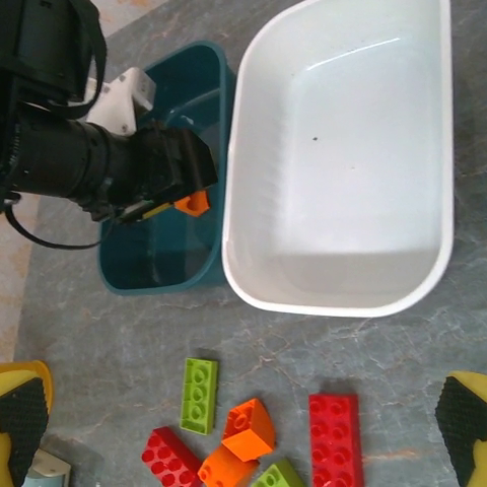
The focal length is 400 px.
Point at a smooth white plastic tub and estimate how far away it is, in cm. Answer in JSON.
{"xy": [337, 290], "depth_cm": 31.5}
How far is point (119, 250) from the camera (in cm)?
42.3
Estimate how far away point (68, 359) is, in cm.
51.2
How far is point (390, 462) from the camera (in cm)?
27.2
